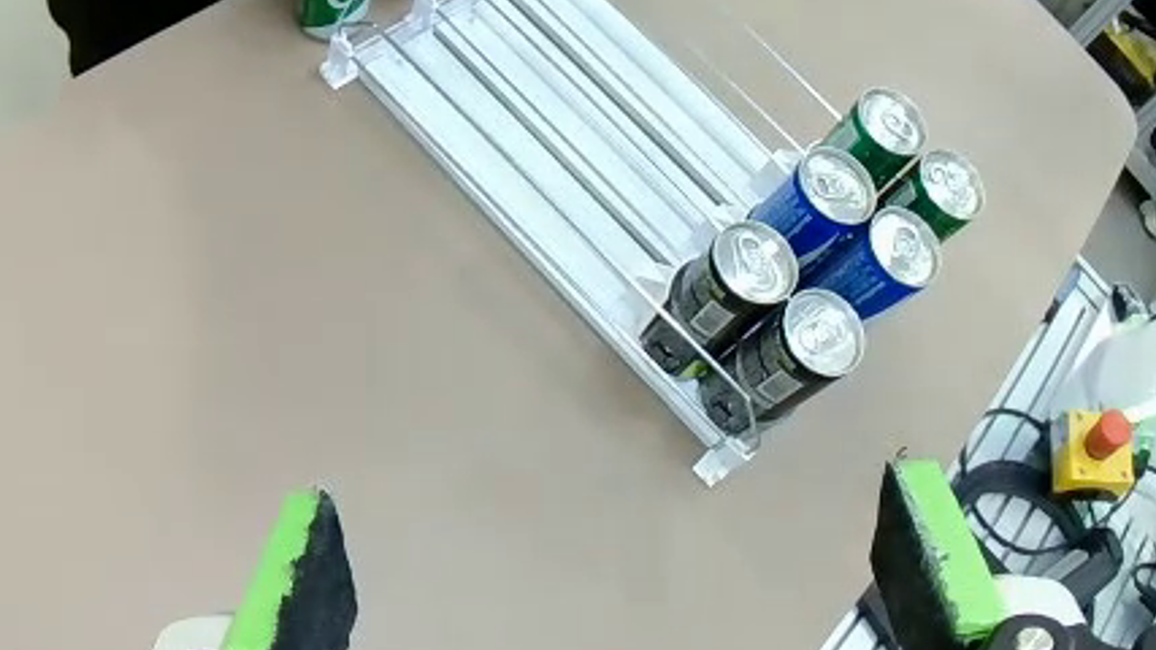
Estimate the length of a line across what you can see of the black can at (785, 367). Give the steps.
Actual size: about 4.8 cm
Edge pixels: (755, 331), (808, 396)
Size in pixels = sqrt((808 - 755)^2 + (396 - 331)^2) = 84 px
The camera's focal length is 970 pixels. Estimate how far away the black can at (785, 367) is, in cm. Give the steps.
Depth = focal length * actual size / size in pixels = 970 * 4.8 / 84 = 55.4 cm
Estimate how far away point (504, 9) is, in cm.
72.8
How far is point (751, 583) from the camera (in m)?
0.582
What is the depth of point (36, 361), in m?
0.511
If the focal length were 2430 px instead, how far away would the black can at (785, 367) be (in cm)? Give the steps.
Depth = focal length * actual size / size in pixels = 2430 * 4.8 / 84 = 138.9 cm
